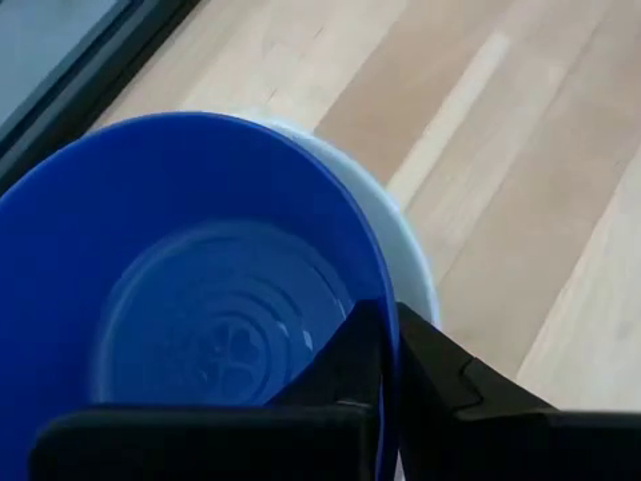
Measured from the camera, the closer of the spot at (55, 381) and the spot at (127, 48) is the spot at (55, 381).
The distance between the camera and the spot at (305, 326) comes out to 0.131 m.
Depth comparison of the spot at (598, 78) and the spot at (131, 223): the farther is the spot at (598, 78).
